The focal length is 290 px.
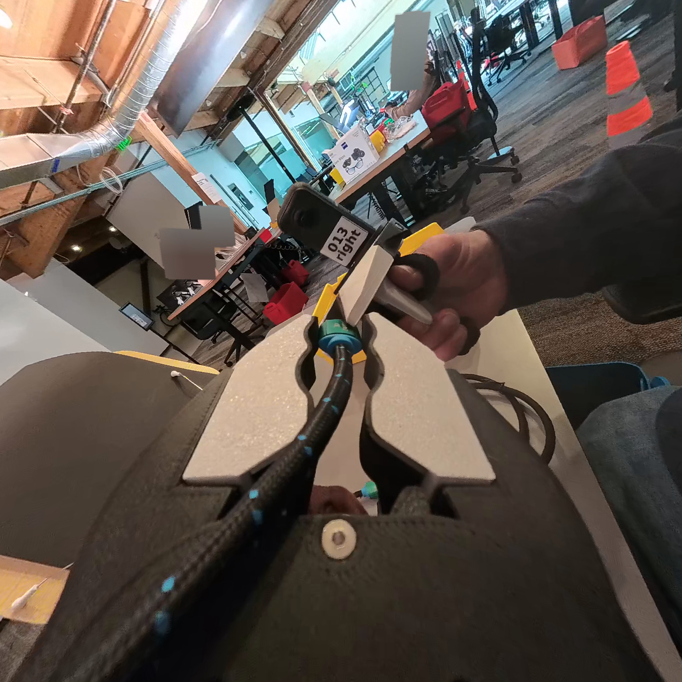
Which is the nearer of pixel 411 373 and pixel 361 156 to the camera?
pixel 411 373

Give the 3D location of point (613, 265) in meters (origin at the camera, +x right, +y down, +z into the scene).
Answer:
(0.234, -0.065, 0.246)

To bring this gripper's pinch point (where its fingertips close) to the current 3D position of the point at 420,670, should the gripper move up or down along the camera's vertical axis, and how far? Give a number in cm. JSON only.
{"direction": "down", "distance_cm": 5.3}

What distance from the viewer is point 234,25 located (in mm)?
3219

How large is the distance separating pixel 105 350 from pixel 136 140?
3.464m

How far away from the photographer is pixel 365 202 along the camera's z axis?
4.774 m

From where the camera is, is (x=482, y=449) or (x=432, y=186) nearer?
(x=482, y=449)

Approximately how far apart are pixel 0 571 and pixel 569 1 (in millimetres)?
1049

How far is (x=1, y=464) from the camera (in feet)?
1.217

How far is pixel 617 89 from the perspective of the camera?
0.875m

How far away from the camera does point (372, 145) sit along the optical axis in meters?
1.733

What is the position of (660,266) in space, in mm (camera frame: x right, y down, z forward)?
(270, -63, 243)

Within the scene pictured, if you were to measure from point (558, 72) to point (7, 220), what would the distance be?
6824 mm

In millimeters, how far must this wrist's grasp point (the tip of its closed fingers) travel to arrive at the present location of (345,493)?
102

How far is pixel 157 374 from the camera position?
49.7 cm

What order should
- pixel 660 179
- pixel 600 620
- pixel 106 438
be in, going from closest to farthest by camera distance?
pixel 600 620 → pixel 660 179 → pixel 106 438

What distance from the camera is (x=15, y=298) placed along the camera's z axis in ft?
12.011

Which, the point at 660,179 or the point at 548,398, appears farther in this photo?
the point at 548,398

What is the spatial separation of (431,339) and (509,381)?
0.195 metres

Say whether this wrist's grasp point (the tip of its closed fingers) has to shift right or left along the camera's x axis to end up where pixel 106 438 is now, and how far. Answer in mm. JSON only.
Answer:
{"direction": "left", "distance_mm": 331}

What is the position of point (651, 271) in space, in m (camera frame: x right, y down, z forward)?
(0.268, -0.060, 0.247)

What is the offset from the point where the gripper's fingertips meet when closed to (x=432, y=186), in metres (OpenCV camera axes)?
(0.905, -1.520, 2.689)

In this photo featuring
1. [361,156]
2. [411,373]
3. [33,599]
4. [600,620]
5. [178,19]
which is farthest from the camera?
[178,19]

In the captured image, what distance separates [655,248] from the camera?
0.234 meters

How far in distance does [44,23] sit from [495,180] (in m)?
4.573

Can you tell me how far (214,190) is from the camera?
439.2cm

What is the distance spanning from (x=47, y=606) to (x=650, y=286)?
646 millimetres
